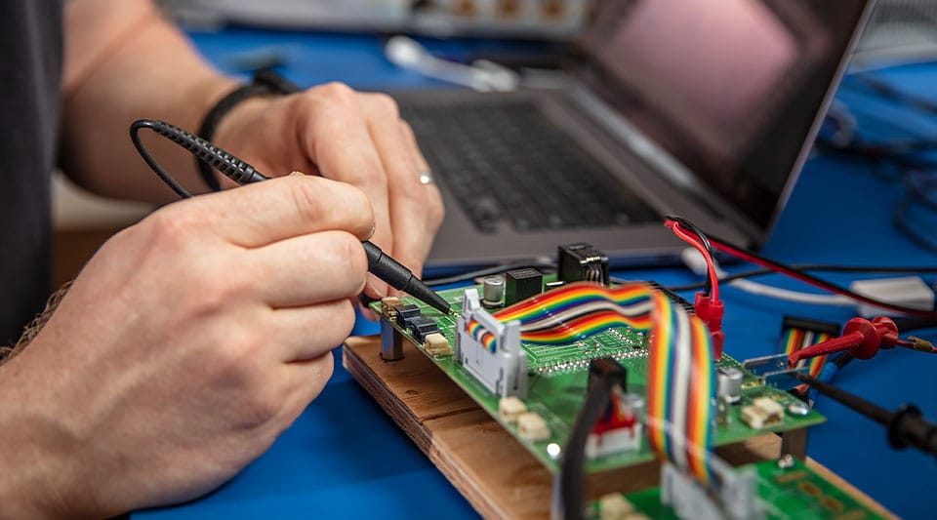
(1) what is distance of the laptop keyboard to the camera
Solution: The depth is 89.0 centimetres.
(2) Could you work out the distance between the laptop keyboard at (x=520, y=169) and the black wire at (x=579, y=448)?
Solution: ~41.2 centimetres
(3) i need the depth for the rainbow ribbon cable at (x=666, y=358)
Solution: Its depth is about 50.8 centimetres.
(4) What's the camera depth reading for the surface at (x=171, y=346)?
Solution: About 53.8 centimetres.
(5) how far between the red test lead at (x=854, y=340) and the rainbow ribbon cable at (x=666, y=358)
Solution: Estimated: 14.7 centimetres.
